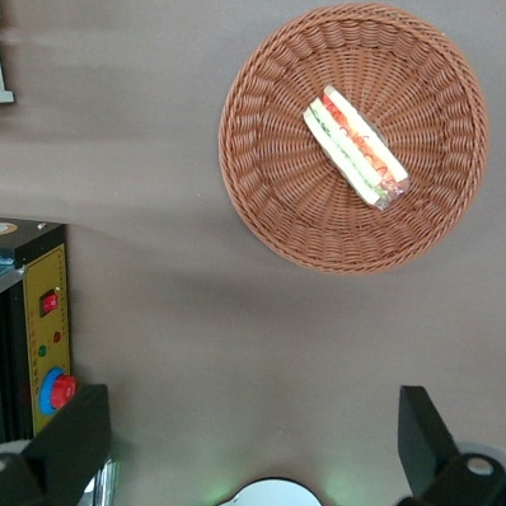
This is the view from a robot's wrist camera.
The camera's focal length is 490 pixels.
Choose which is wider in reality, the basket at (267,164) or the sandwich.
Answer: the basket
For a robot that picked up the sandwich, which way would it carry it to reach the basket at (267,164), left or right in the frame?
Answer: left
